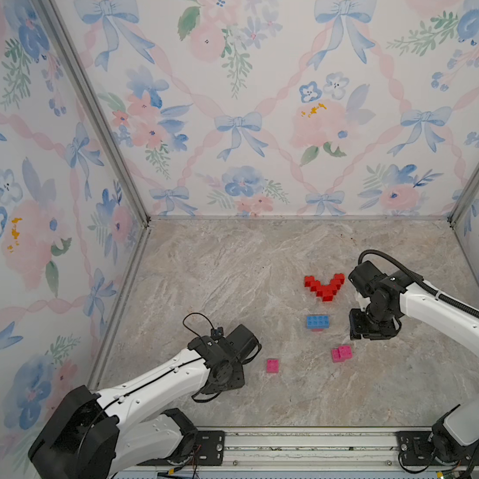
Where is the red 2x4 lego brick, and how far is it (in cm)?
(322, 290), 100.9 cm
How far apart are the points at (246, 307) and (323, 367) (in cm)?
28.6
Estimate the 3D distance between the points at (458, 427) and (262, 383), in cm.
45.2
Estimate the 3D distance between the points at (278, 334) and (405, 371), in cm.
36.0
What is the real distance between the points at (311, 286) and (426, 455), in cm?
50.9
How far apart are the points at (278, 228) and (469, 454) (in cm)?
84.0
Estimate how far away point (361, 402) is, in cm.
82.8
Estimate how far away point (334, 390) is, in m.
0.845
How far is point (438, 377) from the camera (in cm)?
86.8
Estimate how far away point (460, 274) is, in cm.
107.8
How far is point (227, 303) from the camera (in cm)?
100.4
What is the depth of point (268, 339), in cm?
93.1
